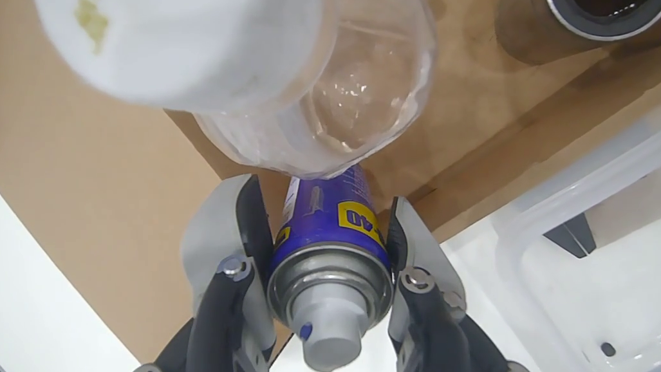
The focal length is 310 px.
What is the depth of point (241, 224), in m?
0.110
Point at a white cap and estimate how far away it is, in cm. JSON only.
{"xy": [331, 322], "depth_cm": 9.2}
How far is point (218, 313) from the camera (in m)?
0.083
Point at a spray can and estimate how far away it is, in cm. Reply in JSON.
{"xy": [329, 286], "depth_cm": 10.0}
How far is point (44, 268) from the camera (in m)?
0.323
